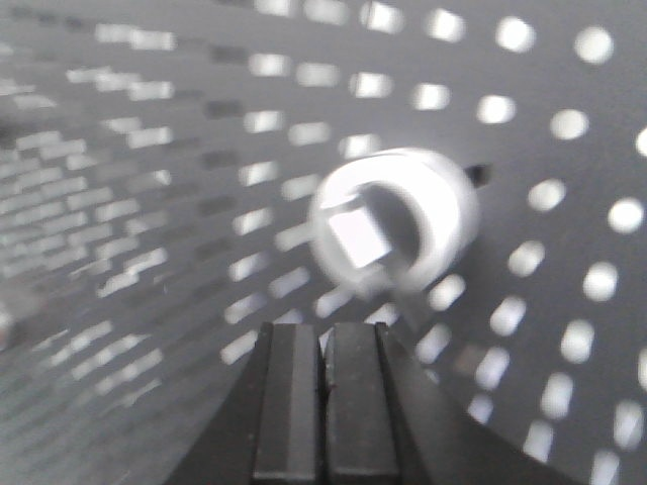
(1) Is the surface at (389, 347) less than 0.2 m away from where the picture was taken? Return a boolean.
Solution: True
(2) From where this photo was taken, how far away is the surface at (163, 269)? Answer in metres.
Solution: 0.195 m.
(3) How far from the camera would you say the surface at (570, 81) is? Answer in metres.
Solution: 0.116 m.
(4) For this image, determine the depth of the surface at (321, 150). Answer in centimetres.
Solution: 15.0 cm.
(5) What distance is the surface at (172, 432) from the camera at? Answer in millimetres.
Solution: 218 mm.
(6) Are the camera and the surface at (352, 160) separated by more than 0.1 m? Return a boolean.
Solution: True
